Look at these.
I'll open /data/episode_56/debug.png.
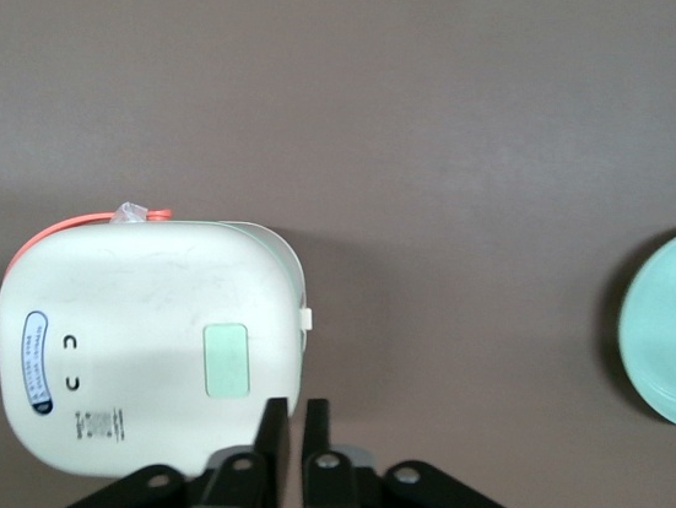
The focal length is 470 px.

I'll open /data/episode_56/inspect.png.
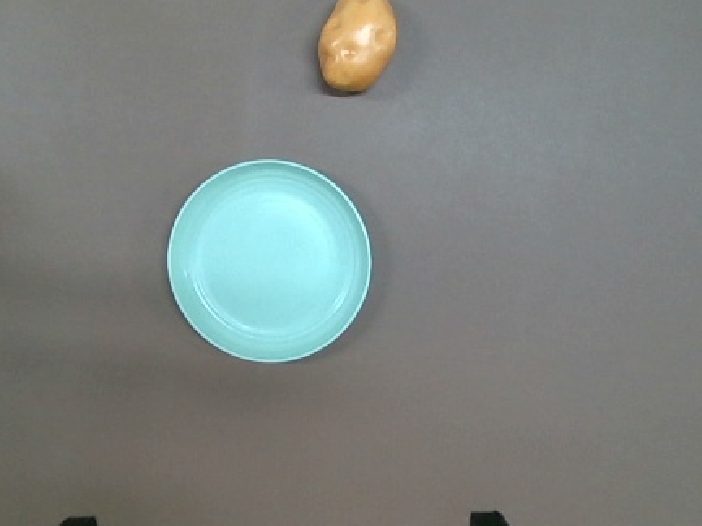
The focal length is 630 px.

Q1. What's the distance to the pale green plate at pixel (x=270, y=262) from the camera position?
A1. That's 62.1 centimeters.

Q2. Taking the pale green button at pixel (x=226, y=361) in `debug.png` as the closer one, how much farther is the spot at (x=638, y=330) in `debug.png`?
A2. The spot at (x=638, y=330) in `debug.png` is 16.6 centimeters farther back.

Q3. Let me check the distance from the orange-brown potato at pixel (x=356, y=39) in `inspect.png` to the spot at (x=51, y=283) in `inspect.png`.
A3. Just about 38.6 centimeters.

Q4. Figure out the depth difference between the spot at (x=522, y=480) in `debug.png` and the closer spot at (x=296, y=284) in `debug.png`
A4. The spot at (x=522, y=480) in `debug.png` is farther by 12.2 centimeters.

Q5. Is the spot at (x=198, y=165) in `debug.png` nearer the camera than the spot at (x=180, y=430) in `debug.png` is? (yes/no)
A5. no

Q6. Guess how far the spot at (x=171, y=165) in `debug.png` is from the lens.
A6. Approximately 45.4 centimeters.

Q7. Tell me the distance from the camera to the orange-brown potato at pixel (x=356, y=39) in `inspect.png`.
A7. Its depth is about 55.6 centimeters.

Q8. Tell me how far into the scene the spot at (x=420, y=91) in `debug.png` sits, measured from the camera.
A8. Maybe 44.5 centimeters.

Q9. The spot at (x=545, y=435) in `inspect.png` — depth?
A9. The camera is 65.4 centimeters from the spot at (x=545, y=435) in `inspect.png`.

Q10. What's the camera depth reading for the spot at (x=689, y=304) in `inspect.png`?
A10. Close to 64.2 centimeters.

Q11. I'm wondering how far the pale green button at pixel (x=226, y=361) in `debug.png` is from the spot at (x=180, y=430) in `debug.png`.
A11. roughly 5.2 centimeters

